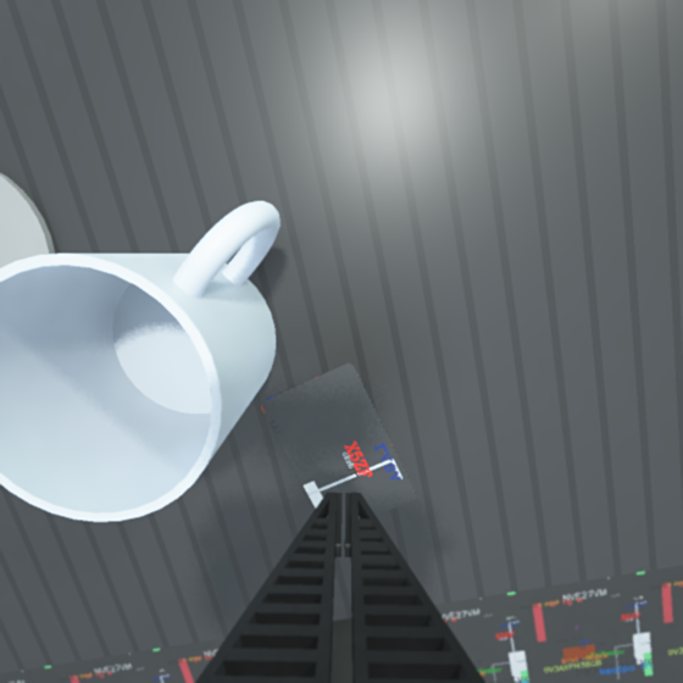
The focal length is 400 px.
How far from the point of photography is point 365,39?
0.573 ft

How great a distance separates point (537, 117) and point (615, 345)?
0.378ft

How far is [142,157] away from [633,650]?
1.47 m

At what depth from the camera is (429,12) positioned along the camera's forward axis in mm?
172

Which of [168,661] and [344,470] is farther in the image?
[168,661]

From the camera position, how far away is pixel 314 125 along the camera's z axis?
0.18 metres

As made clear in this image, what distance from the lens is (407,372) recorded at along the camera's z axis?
206mm

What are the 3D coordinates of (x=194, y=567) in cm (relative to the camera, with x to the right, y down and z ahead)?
(-8.6, 13.2, 23.5)

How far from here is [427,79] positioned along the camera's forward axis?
0.18m

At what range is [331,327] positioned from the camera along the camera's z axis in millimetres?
202

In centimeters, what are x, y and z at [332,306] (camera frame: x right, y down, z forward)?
(-0.5, -1.7, 20.0)

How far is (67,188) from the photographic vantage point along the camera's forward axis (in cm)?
19.1

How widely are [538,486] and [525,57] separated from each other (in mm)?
208

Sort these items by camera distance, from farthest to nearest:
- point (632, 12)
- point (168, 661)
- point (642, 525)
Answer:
point (168, 661) > point (642, 525) > point (632, 12)

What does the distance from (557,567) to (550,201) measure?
199 mm

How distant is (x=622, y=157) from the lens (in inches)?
7.15
